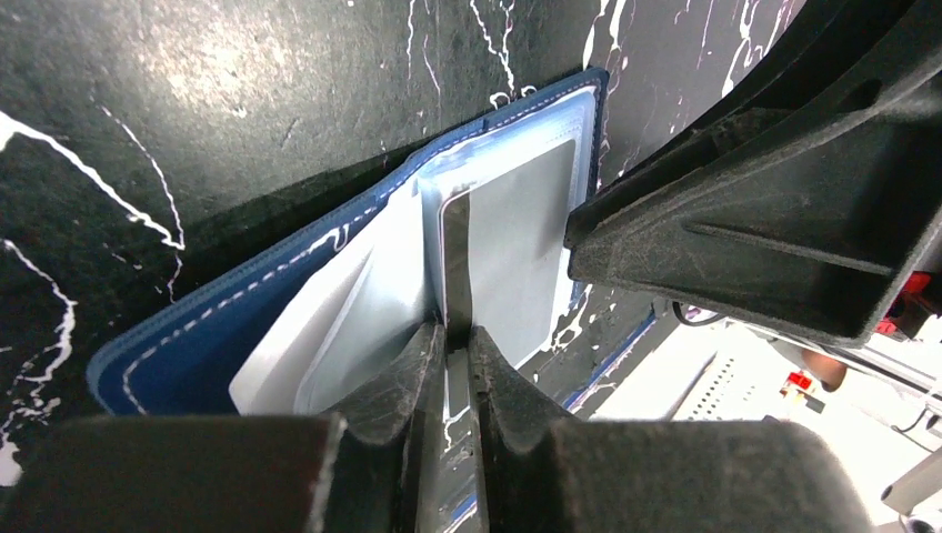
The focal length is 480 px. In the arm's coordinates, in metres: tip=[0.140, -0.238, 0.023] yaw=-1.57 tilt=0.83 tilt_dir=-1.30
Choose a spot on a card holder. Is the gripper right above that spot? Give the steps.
Card holder: pixel (161, 372)
Where the gripper would land: (434, 314)
Gap right in the picture ≈ -0.072 m
Gap up in the picture ≈ 0.036 m (measured in the arm's xy plane; from this camera angle, the point appears below the landing spot)
Picture right, in the arm's axes = (cos(yaw), sin(yaw)) = (cos(-1.57), sin(-1.57)) = (0.001, -1.000)
Picture up, in the arm's axes = (-sin(yaw), cos(yaw)) = (1.000, 0.001)
Move = gap right × picture right + gap up × picture up = -0.072 × (0.001, -1.000) + 0.036 × (1.000, 0.001) = (0.036, 0.072) m
Goal = tip + move = (0.140, -0.238) + (0.036, 0.072) = (0.176, -0.166) m
Distance to move = √(0.036² + 0.072²) = 0.080 m
Lined up (within 0.02 m)? 0.080 ≥ 0.02, so no
